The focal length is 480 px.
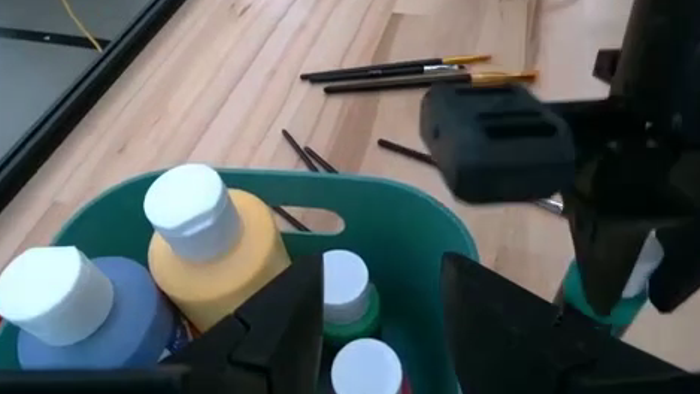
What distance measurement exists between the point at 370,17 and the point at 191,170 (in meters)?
0.38

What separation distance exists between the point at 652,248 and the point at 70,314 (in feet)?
0.70

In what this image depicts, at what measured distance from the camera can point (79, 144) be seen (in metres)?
0.43

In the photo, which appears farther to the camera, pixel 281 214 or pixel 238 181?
pixel 281 214

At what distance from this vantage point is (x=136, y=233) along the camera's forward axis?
0.24 metres

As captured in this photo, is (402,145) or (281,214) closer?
(281,214)

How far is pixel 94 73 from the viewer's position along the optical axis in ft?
1.52

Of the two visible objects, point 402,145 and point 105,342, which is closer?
point 105,342

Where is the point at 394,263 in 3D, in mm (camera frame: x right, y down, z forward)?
(22, 33, 243)

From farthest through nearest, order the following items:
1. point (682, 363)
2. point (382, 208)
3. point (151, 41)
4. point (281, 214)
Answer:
1. point (151, 41)
2. point (281, 214)
3. point (682, 363)
4. point (382, 208)

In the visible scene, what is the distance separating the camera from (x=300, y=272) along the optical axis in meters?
0.09

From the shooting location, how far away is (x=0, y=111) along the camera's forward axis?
72.47 inches

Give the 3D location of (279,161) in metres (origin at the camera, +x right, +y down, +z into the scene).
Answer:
(-0.057, -0.028, 0.390)

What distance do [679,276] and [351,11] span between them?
16.18 inches

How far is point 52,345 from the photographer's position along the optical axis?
0.15 metres

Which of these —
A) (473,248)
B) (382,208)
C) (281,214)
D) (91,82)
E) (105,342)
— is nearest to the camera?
(105,342)

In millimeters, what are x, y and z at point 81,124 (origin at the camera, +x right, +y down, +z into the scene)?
(-252, -68, 444)

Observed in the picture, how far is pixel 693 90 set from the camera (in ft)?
0.44

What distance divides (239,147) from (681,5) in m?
0.33

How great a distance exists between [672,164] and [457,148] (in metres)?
0.07

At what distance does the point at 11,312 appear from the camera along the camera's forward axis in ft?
0.46

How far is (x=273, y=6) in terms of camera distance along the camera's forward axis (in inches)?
20.91

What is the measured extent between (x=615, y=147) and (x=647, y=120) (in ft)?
0.05
